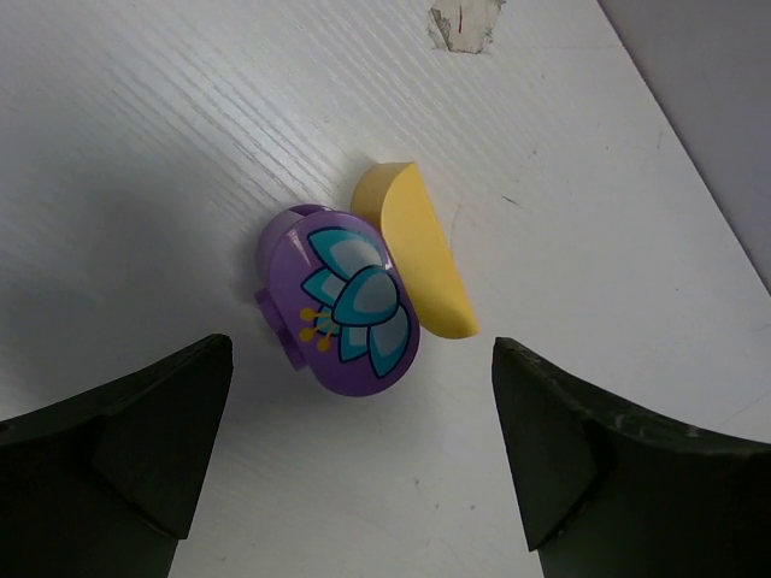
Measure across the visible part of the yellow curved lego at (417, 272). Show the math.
True span ~ 6.3 cm
Endpoints: (376, 166), (443, 337)
Span in pixels = sqrt((443 - 376)**2 + (337 - 166)**2) = 184 px
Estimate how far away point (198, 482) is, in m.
0.12
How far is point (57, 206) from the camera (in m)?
0.14
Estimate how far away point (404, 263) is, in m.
0.15
